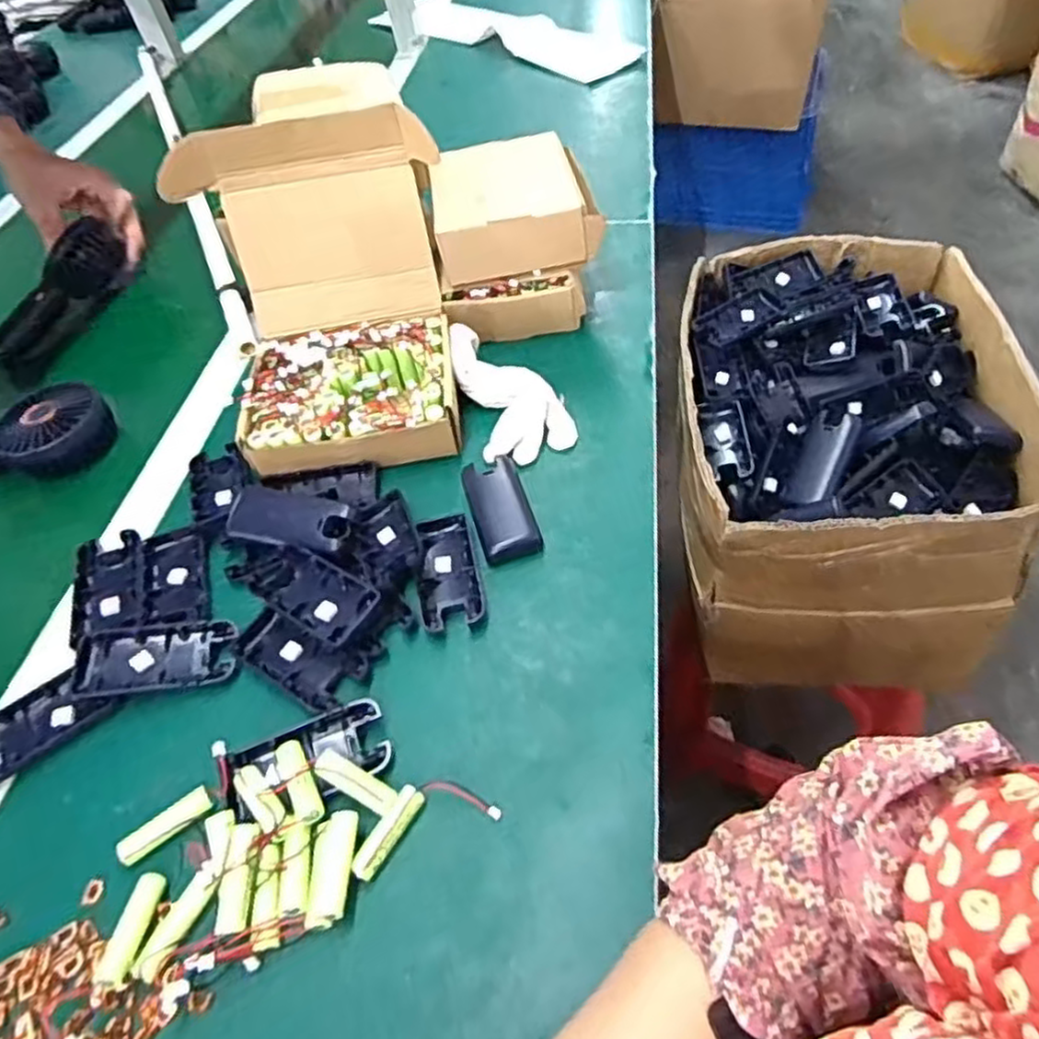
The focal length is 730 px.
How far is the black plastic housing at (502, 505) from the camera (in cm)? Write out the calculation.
Endpoints: (472, 463), (505, 565)
Physical size ≈ 8.1 cm
Apparent size = sqrt((505 - 472)^2 + (565 - 463)^2) = 107 px
Depth = focal length * physical size / apparent size = 730 * 8.1 / 107 = 55.3 cm
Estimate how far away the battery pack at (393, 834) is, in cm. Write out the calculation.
Endpoints: (419, 789), (355, 880)
Physical size ≈ 6.2 cm
Apparent size = sqrt((419 - 355)^2 + (880 - 789)^2) = 111 px
Depth = focal length * physical size / apparent size = 730 * 6.2 / 111 = 40.8 cm
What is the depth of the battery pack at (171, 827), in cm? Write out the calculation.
Endpoints: (117, 861), (211, 794)
Physical size ≈ 6.6 cm
Apparent size = sqrt((211 - 117)^2 + (861 - 794)^2) = 115 px
Depth = focal length * physical size / apparent size = 730 * 6.6 / 115 = 41.9 cm
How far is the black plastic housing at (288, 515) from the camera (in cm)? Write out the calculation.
Endpoints: (229, 508), (350, 528)
Physical size ≈ 8.8 cm
Apparent size = sqrt((350 - 229)^2 + (528 - 508)^2) = 123 px
Depth = focal length * physical size / apparent size = 730 * 8.8 / 123 = 52.2 cm
